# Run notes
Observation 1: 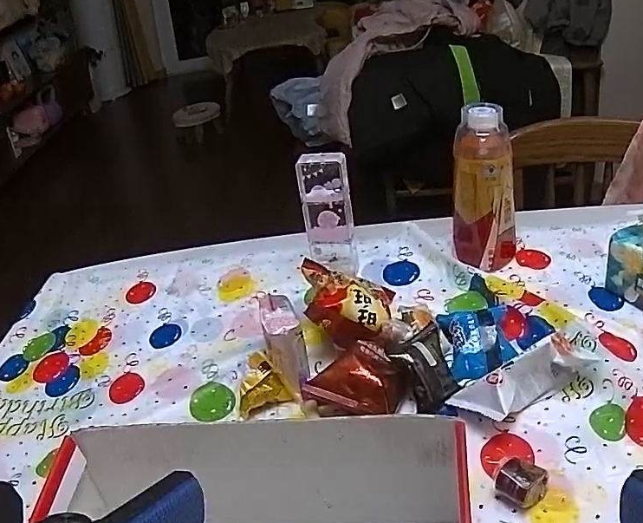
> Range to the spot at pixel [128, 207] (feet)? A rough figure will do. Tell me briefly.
Somewhere near 9 feet.
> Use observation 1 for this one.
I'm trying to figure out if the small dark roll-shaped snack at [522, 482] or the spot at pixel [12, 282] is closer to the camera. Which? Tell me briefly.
The small dark roll-shaped snack at [522, 482], it seems.
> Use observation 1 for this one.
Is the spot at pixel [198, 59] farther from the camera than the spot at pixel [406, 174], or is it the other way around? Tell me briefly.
The spot at pixel [198, 59] is further.
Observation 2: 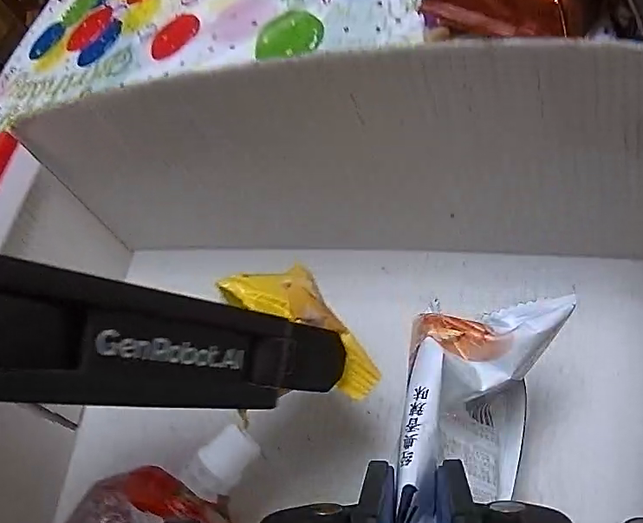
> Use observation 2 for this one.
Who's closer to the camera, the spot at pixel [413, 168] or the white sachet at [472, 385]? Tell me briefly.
That's the white sachet at [472, 385].
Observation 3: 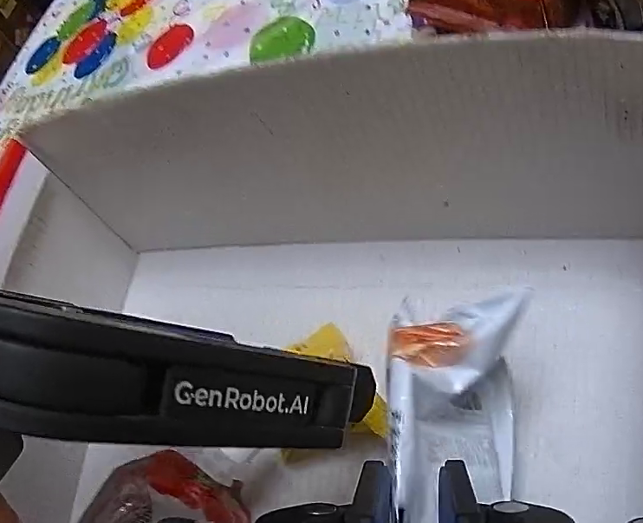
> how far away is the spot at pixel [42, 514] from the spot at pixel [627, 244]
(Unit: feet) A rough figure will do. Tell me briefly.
Roughly 1 foot.
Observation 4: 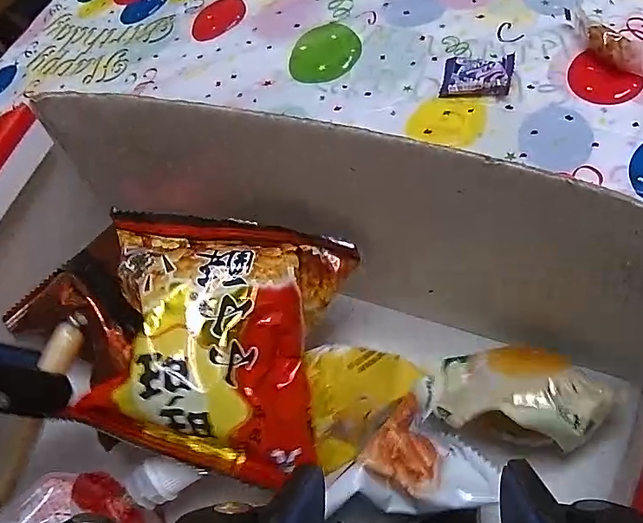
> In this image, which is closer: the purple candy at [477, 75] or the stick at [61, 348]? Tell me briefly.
That would be the stick.
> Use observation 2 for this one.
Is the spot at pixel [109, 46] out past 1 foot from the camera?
Yes
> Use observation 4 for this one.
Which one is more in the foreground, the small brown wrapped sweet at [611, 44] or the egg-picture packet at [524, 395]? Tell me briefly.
The egg-picture packet is closer.
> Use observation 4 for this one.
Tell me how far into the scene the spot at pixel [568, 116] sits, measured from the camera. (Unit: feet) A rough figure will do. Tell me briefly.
It's roughly 1 foot from the lens.
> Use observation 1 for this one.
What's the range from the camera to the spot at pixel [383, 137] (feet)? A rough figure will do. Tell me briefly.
The spot at pixel [383, 137] sits about 7 feet away.
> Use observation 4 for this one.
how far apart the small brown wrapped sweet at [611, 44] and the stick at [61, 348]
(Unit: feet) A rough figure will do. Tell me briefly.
Approximately 1 foot.
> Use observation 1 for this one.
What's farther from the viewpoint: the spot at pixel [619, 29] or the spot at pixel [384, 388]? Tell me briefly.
The spot at pixel [619, 29] is farther.
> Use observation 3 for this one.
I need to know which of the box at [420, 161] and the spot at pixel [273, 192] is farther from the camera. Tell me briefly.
The spot at pixel [273, 192] is the farther one.
